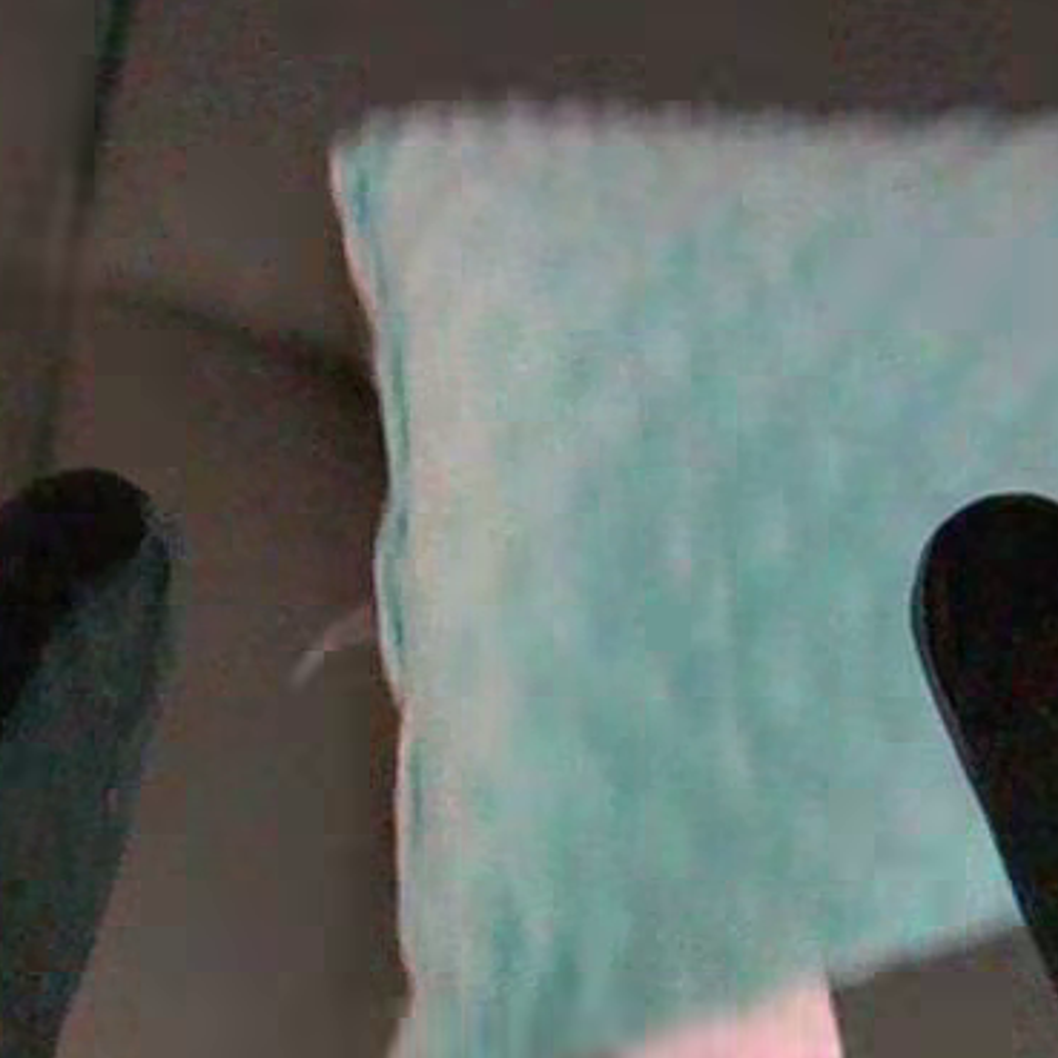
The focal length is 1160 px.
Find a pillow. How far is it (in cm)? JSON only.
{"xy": [706, 359], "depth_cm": 23.6}
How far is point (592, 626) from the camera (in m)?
0.22
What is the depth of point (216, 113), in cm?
35.8
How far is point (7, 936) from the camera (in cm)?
6.7
